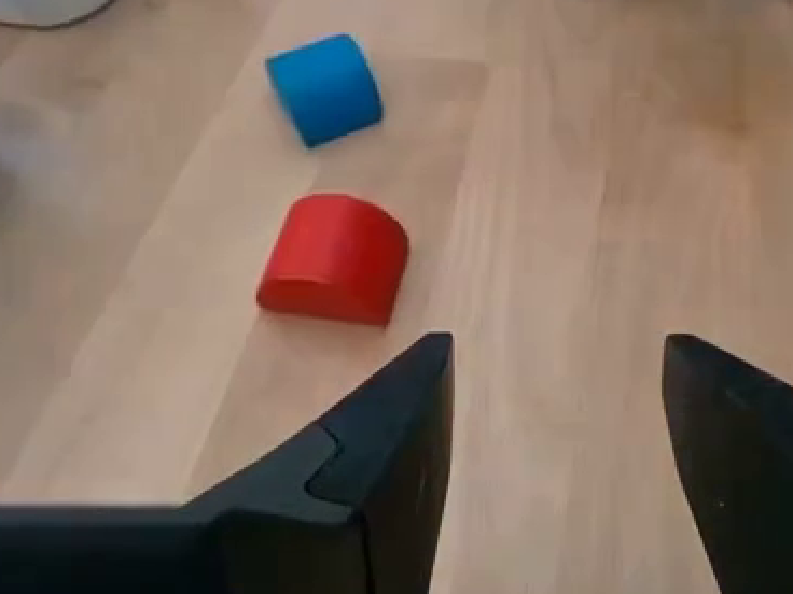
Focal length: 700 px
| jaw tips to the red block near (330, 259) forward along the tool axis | 8.1 centimeters |
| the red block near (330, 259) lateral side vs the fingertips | left |
